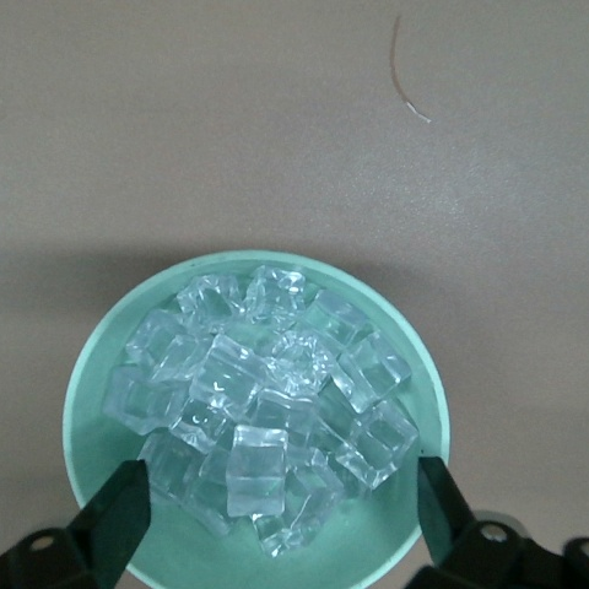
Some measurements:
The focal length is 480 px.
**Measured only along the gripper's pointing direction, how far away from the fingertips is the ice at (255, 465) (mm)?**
23 mm.

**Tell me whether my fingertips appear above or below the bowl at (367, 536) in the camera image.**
Above.

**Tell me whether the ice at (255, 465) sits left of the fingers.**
Yes.

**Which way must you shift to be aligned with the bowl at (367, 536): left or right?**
Right.

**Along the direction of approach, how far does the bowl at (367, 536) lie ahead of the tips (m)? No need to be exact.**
0.01 m.

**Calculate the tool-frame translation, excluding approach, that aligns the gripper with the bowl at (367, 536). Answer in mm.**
31 mm right, then 33 mm down.

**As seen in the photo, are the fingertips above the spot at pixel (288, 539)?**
Yes.

